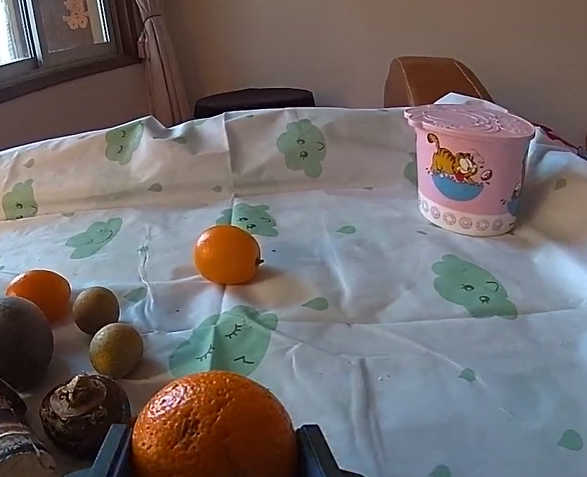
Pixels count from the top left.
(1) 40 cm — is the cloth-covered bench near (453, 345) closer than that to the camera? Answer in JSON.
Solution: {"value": true}
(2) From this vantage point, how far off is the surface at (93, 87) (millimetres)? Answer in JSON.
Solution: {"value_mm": 1824}
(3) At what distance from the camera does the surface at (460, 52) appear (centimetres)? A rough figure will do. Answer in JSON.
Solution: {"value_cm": 211}
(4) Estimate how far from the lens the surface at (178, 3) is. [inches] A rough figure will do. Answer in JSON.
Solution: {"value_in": 90}
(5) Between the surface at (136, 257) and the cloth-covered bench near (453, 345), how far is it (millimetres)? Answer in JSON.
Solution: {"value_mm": 212}
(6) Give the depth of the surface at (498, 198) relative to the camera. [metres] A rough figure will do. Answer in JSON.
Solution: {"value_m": 0.29}
